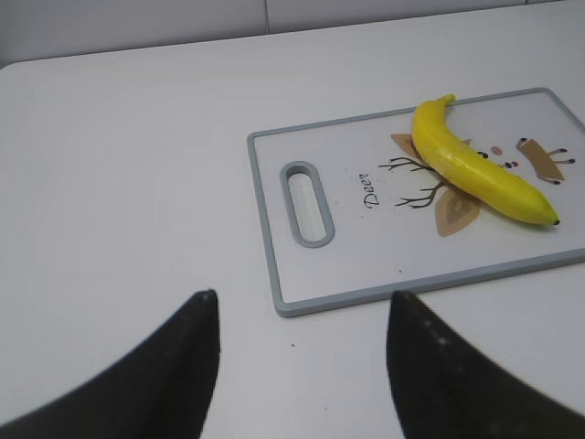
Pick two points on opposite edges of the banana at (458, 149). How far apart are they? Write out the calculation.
True size ≈ 16.1 cm
Edge pixels: (419, 106), (523, 222)
Apparent size = sqrt((523 - 419)^2 + (222 - 106)^2) = 156 px
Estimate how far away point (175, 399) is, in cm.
8.4
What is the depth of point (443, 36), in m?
0.635
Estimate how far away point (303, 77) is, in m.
0.587
